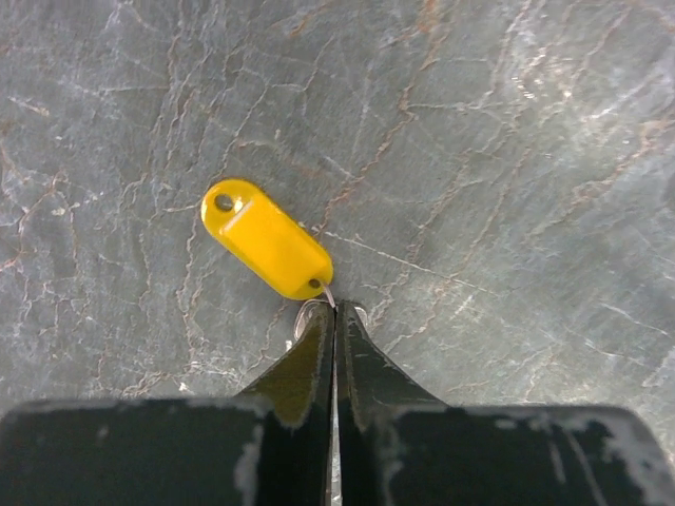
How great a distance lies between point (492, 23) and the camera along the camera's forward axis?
0.386 feet

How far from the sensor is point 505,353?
160mm

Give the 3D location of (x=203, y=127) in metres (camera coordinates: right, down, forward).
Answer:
(-0.040, -0.037, 0.135)

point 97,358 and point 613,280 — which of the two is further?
point 97,358

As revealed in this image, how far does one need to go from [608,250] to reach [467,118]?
2.45 inches

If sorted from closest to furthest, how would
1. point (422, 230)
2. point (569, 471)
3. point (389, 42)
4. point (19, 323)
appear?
point (569, 471) < point (389, 42) < point (422, 230) < point (19, 323)

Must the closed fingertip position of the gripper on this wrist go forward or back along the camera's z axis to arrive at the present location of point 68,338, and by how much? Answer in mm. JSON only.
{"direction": "forward", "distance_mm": 23}

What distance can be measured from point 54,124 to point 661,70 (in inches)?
6.81

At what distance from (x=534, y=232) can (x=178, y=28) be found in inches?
4.68

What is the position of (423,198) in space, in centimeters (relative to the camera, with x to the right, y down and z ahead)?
(2.6, -1.7, 13.9)

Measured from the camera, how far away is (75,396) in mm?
185

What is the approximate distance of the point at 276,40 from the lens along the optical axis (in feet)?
0.404

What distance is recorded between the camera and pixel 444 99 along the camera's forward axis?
12.6 cm

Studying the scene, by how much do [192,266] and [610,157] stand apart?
0.439 feet

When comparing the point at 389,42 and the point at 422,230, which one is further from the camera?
the point at 422,230

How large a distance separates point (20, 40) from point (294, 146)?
0.082 metres

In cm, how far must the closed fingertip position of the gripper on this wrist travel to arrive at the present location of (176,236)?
5.8

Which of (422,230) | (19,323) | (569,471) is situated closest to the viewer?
(569,471)

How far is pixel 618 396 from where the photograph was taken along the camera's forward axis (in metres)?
0.165

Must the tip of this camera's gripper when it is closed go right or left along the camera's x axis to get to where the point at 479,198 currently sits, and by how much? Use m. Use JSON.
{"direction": "right", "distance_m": 0.043}

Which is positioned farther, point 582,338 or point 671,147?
point 582,338

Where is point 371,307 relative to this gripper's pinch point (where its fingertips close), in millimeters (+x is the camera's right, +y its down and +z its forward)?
(12, 0, 7)

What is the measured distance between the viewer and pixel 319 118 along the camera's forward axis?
0.430ft

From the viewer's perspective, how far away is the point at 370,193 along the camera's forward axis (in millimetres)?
139

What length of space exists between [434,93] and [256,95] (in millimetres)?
50

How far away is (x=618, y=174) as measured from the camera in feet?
0.431

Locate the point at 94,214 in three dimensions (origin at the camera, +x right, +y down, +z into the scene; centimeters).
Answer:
(-8.0, -1.3, 15.0)
